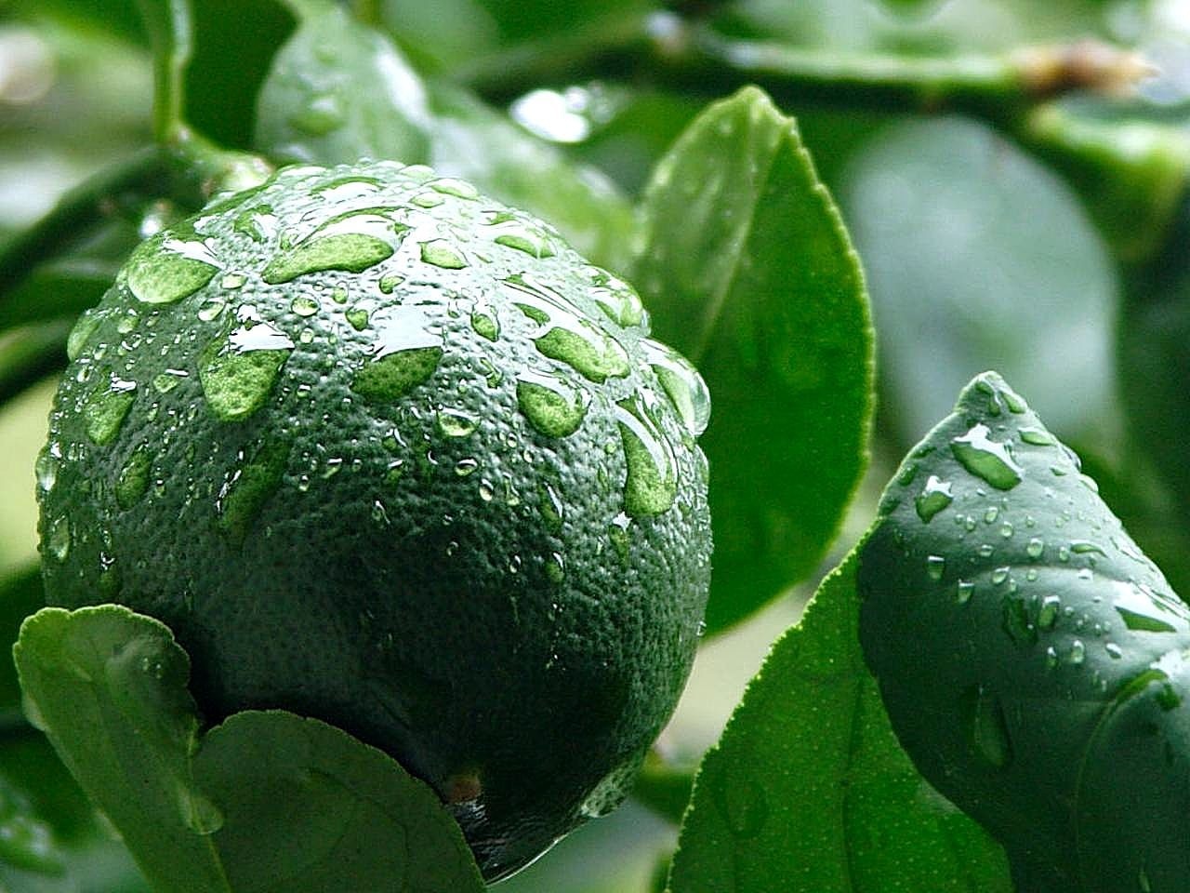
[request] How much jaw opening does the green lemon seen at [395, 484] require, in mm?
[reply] 54 millimeters
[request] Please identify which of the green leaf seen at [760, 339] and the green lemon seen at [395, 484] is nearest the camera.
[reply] the green lemon
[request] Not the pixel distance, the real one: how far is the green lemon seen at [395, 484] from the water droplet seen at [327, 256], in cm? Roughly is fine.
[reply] 2 centimeters
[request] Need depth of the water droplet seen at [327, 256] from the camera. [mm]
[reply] 191 millimeters
